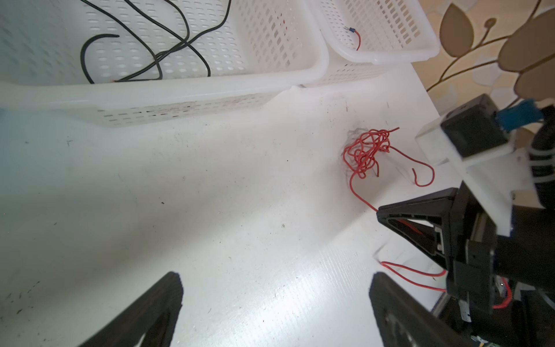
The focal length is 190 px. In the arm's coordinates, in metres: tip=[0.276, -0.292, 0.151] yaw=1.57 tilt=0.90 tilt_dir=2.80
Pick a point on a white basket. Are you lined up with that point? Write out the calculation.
White basket: at (264, 53)
Where the gripper would land if lowered straight down: (226, 267)
Offset right in the picture ≈ 0.023 m
Offset up in the picture ≈ 0.253 m
Picture right, in the arm's axes = (cos(yaw), sin(yaw)) = (cos(1.57), sin(1.57)) = (0.001, 1.000)
Picture up, in the arm's axes = (-sin(yaw), cos(yaw)) = (-1.000, 0.001)
Move = offset right × picture right + offset up × picture up = 0.023 × (0.001, 1.000) + 0.253 × (-1.000, 0.001) = (-0.253, 0.023) m
Goal = tip + move = (0.276, -0.292) + (-0.253, 0.023) = (0.023, -0.269) m
Distance to move = √((-0.253)² + 0.023²) = 0.254 m
Lined up (within 0.02 m)? 0.254 ≥ 0.02, so no
